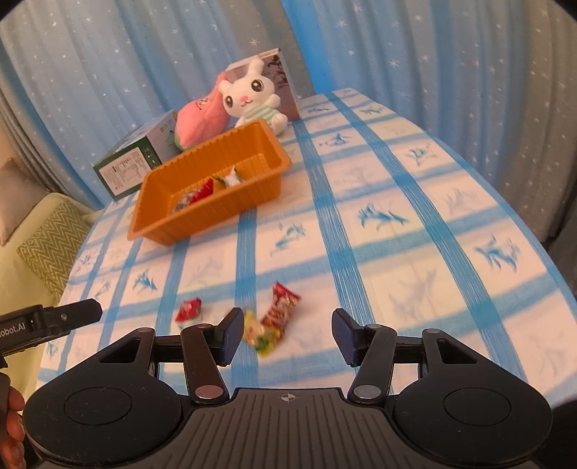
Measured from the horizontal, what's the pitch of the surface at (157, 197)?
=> 75 deg
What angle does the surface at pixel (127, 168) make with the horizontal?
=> 87 deg
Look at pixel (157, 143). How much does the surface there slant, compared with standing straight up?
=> 1 deg
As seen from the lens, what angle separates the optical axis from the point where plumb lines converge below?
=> 48 deg
